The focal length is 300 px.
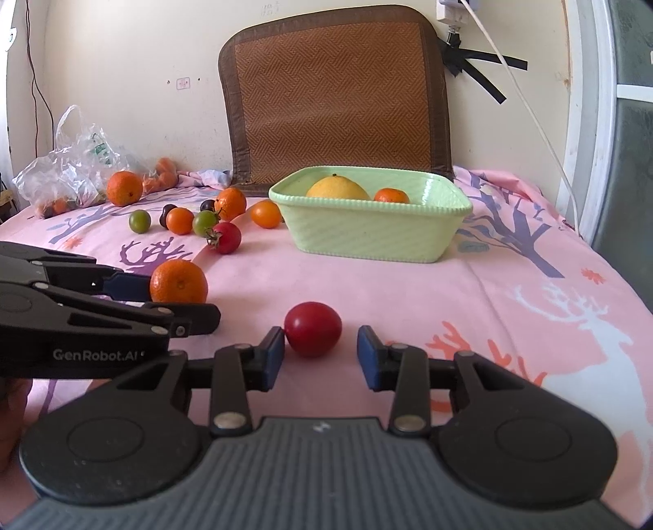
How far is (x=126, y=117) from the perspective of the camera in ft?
1.78

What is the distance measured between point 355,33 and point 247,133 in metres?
0.27

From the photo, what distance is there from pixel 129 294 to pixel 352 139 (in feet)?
1.39

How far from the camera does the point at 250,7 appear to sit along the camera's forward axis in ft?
1.33

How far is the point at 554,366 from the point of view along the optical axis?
0.438 feet

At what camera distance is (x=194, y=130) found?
54.1cm

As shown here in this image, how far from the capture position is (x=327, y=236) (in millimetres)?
248

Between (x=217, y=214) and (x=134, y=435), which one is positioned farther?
(x=217, y=214)

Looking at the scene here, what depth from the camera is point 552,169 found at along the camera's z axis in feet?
1.44

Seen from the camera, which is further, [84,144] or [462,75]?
[84,144]

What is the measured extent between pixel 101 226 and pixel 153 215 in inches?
3.28

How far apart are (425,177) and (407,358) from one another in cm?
31.6

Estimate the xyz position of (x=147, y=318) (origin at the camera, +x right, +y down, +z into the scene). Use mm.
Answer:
(-72, 24, 112)

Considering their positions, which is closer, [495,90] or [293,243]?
[293,243]

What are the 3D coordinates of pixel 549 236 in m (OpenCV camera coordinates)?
(0.282, -0.031, 0.295)

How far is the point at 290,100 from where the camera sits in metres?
0.47

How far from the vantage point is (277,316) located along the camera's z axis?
7.44 inches
